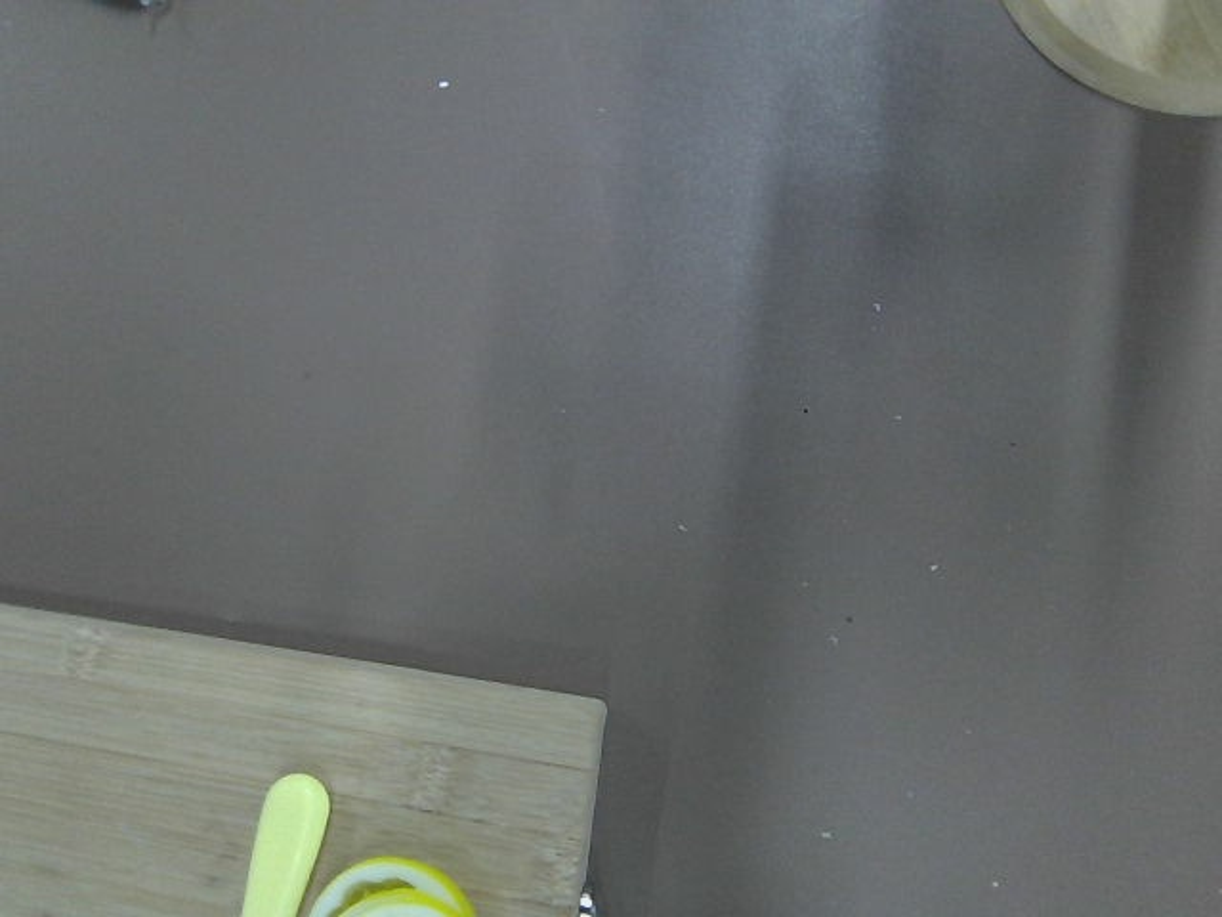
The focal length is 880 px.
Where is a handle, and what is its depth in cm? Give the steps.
Location: (294, 807)
Edge pixels: (254, 840), (315, 855)
Size in the image = √((315 − 254)² + (855 − 840)²) = 63 px
Actual size ≈ 2.2 cm
Depth = focal length × actual size ÷ size in the image = 880 × 2.2 ÷ 63 = 30.7 cm
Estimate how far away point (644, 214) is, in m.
0.320
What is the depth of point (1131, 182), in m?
0.301
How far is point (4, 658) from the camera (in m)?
0.322
